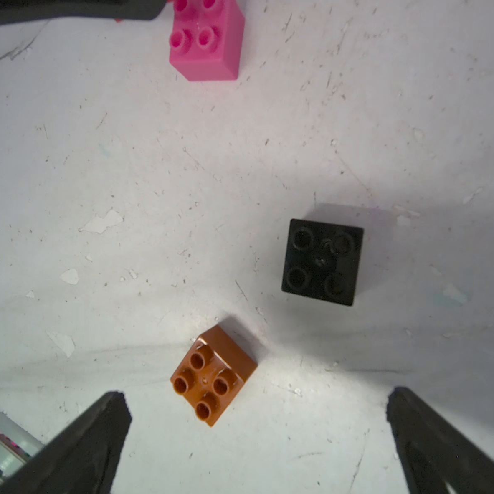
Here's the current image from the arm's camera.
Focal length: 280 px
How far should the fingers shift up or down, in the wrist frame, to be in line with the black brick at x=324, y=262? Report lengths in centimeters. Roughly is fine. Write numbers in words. Three centimetres up.
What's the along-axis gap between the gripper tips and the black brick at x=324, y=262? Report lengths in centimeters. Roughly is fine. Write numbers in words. Four centimetres.
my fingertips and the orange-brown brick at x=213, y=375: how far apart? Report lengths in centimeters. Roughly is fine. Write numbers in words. Five centimetres.
